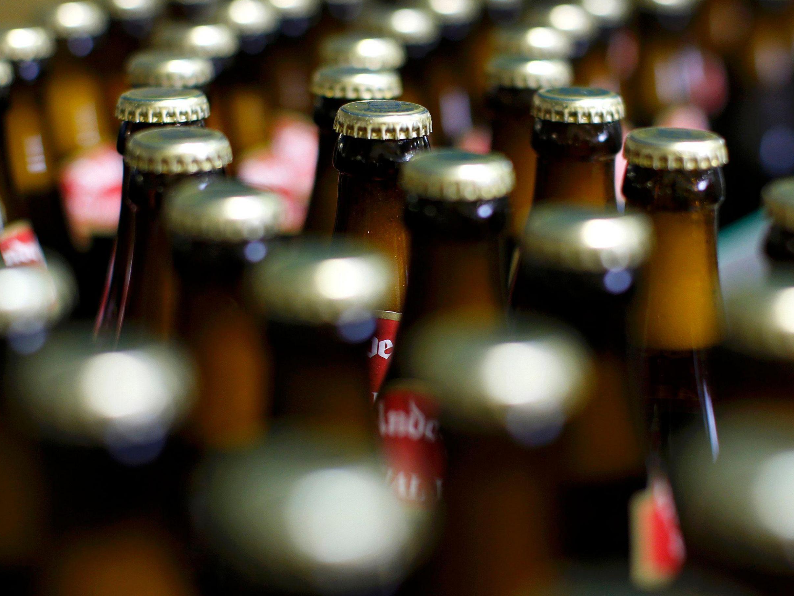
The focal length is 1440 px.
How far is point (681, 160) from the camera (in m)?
0.40
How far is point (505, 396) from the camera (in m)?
0.28
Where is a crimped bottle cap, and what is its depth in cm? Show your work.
Position in the image: (321, 282)
Edge pixels: (252, 284), (391, 281)
Span in pixels = sqrt((391 - 252)**2 + (284 - 281)**2) = 139 px
True span ~ 2.9 cm
Depth = focal length * true span / span in pixels = 1440 * 2.9 / 139 = 30.0 cm
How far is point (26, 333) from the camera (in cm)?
30.0
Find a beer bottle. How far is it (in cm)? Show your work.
Position in the image: (595, 307)
Edge pixels: (578, 207), (606, 557)
Span in pixels = sqrt((606 - 578)**2 + (557 - 207)**2) = 351 px
True span ~ 8.1 cm
Depth = focal length * true span / span in pixels = 1440 * 8.1 / 351 = 33.2 cm
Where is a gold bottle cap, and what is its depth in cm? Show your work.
Position in the image: (502, 373)
Edge pixels: (402, 350), (588, 388)
Span in pixels = sqrt((588 - 402)**2 + (388 - 350)**2) = 190 px
True span ~ 3.7 cm
Depth = focal length * true span / span in pixels = 1440 * 3.7 / 190 = 28.0 cm
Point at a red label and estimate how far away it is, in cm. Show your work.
Position in the image: (412, 444)
Edge pixels: (402, 386), (421, 503)
Span in pixels = sqrt((421 - 402)**2 + (503 - 386)**2) = 119 px
True span ~ 2.9 cm
Depth = focal length * true span / span in pixels = 1440 * 2.9 / 119 = 35.1 cm
